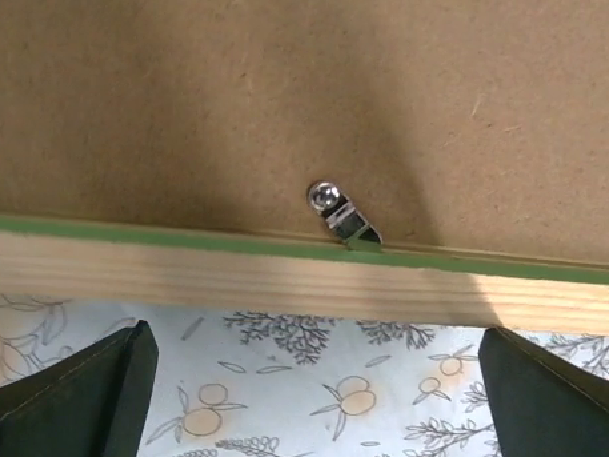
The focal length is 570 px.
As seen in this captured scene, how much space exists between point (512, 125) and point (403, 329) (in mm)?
63

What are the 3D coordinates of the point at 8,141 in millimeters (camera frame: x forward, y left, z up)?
(135, 68, 20)

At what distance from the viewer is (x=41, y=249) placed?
136 mm

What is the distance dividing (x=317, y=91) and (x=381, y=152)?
0.022 meters

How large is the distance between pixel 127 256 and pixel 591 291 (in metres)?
0.118

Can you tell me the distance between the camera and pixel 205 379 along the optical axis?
165mm

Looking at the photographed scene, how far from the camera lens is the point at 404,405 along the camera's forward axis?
175 millimetres

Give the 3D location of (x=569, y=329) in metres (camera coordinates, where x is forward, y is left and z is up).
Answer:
(0.151, -0.072, -0.028)

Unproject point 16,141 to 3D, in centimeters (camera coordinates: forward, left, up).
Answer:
(13.5, 6.6, 2.0)

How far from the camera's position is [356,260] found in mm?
141

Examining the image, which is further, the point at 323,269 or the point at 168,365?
the point at 168,365

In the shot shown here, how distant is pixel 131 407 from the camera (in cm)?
13.0

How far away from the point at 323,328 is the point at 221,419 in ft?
0.142

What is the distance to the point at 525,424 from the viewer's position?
4.44 inches

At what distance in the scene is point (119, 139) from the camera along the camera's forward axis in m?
0.137

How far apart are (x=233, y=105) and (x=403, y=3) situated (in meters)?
0.045

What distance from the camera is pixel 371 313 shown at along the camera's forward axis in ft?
0.480

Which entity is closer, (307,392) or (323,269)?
(323,269)

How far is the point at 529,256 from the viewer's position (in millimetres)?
156

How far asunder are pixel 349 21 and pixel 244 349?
9.1cm
